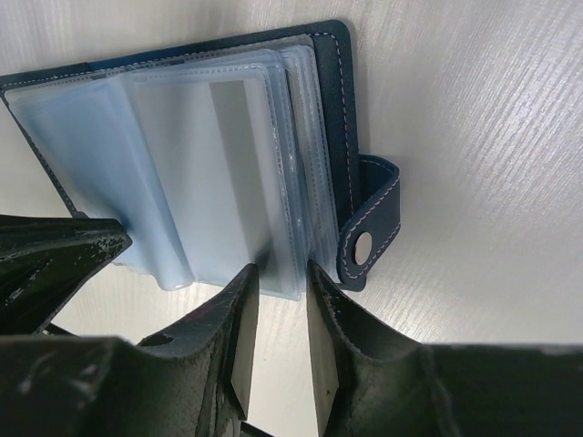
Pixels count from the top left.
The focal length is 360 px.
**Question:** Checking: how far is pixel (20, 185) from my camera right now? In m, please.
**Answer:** 0.203 m

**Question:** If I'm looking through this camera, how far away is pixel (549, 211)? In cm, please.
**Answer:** 11.4 cm

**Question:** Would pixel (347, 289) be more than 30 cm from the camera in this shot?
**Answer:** No

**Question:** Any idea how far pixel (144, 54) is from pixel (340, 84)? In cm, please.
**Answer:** 7.6 cm

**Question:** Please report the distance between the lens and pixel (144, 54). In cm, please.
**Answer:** 13.3 cm

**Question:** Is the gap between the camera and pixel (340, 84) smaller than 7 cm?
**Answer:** No

